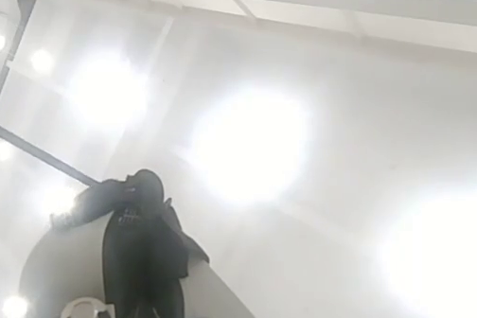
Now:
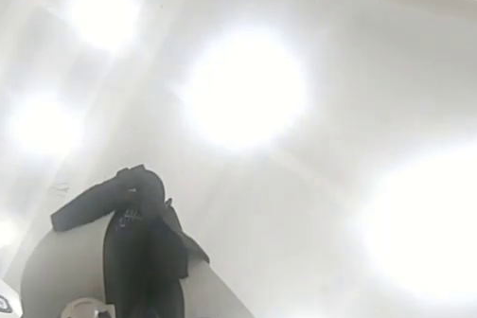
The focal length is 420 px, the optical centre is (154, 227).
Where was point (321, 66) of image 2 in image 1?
[320, 121]
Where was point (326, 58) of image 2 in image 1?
[324, 113]
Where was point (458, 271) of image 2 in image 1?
out of view
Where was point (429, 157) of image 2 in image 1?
[440, 199]
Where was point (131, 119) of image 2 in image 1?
hidden
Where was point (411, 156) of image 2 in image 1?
[421, 199]
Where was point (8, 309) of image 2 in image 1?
out of view
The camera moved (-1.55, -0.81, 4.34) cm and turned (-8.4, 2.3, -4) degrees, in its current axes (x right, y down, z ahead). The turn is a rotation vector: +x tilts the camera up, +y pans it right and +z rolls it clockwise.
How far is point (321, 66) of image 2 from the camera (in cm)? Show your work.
Same point in image 1: (320, 121)
Lens distortion: small
Corrected for the turn = (320, 121) rotated by (8.4, -2.3, 4) degrees = (317, 67)
Parallax in x = 317 - 321 = -4 px, too small to triangulate
Depth: about 384.8 cm
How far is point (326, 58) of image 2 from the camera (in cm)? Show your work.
Same point in image 1: (324, 113)
Lens distortion: small
Corrected for the turn = (324, 113) rotated by (8.4, -2.3, 4) degrees = (323, 58)
Parallax in x = 323 - 326 = -3 px, too small to triangulate
Depth: about 382.5 cm
